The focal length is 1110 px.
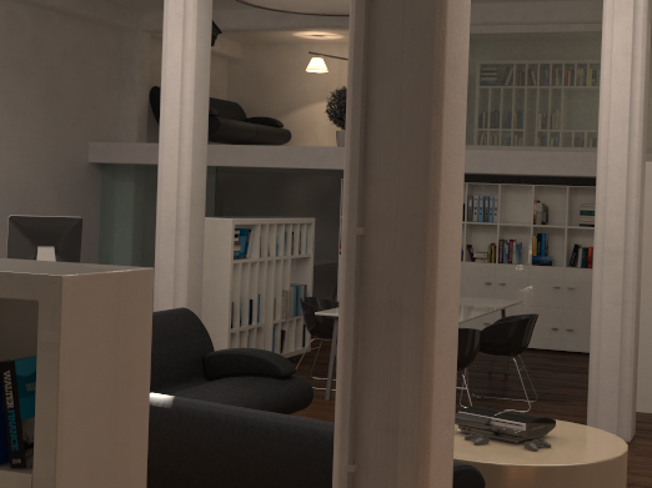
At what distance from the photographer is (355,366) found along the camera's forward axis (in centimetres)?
443

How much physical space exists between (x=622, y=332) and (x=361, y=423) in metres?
6.36

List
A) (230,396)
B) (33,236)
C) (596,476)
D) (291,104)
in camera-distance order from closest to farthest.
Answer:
(596,476)
(230,396)
(33,236)
(291,104)

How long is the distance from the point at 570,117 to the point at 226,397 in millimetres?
9743

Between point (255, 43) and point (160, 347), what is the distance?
565 inches

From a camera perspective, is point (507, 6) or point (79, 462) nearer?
point (79, 462)

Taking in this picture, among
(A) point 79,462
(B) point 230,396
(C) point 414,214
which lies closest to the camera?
(A) point 79,462

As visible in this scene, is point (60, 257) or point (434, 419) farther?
point (60, 257)

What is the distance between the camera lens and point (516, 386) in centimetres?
1328

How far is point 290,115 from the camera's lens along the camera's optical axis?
22.9 metres

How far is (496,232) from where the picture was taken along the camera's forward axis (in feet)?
56.0

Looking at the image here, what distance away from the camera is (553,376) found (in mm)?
14131

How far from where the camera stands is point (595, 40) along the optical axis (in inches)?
656

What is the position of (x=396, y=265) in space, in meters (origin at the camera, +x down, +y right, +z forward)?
(0.08, 0.28, 4.38)

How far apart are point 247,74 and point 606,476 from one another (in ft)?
56.5

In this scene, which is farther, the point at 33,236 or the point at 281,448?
the point at 33,236

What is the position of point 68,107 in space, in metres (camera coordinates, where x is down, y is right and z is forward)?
(-2.24, -4.23, 18.44)

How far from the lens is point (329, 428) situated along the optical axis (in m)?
5.20

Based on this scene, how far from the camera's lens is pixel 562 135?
16.9m

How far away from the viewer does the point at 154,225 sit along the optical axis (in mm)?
18996

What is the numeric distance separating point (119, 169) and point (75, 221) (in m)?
5.28

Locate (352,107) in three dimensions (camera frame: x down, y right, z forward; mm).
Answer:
(-547, 109, 4438)

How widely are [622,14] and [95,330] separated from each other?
7.67 meters
